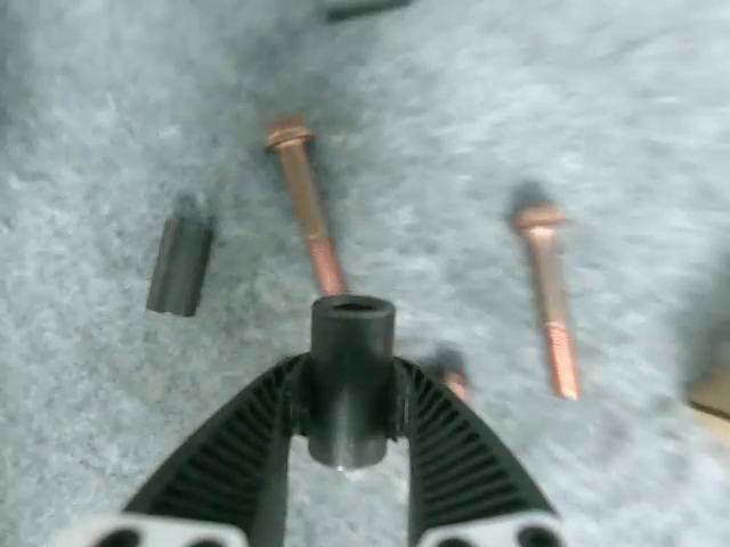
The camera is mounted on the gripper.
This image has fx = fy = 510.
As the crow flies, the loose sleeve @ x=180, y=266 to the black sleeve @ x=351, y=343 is 10.1cm.
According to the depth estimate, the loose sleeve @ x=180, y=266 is 18.8cm from the camera.
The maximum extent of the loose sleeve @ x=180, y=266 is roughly 4.7cm.
